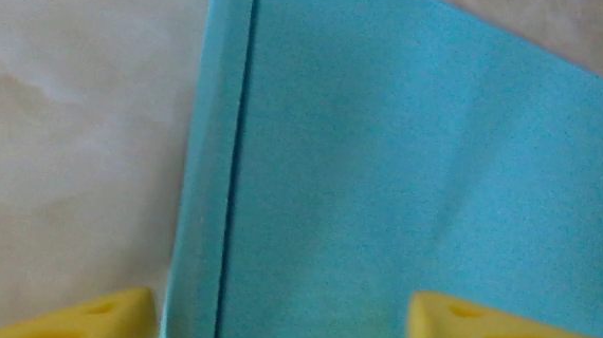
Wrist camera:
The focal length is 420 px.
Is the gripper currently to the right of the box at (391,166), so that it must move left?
No.
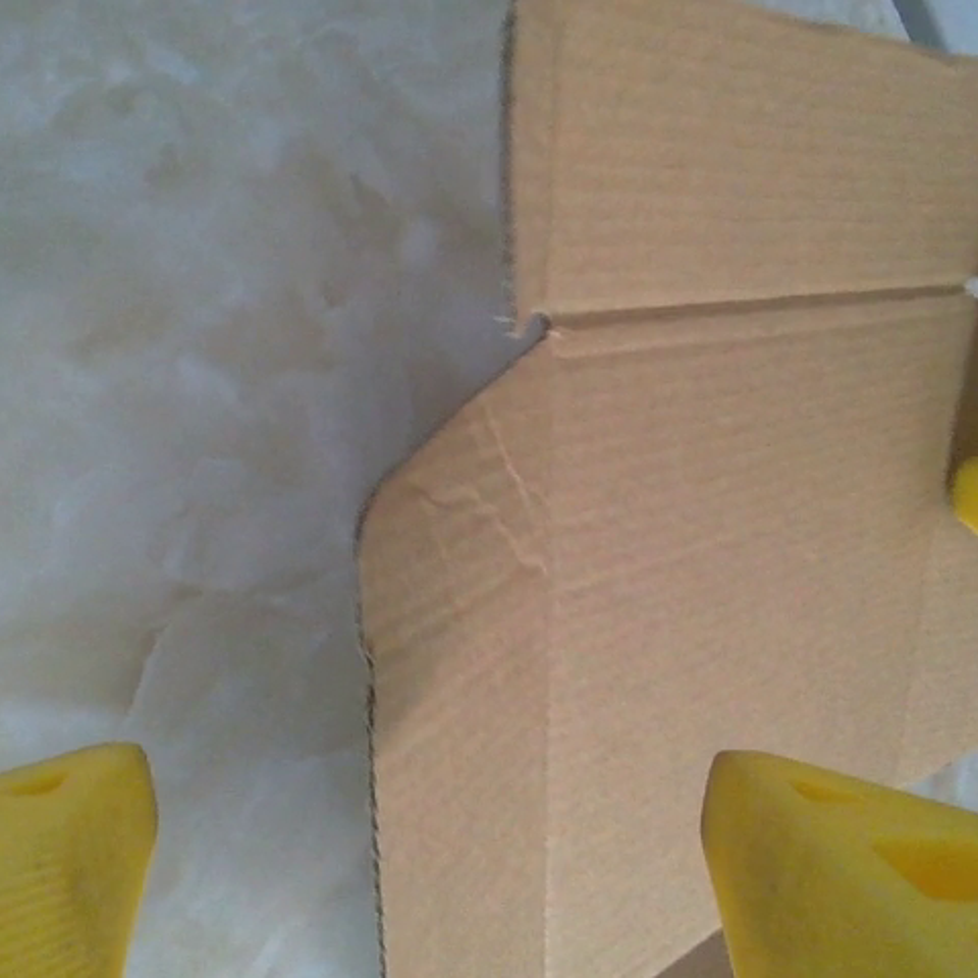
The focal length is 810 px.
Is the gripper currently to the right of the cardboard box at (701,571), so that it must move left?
No.
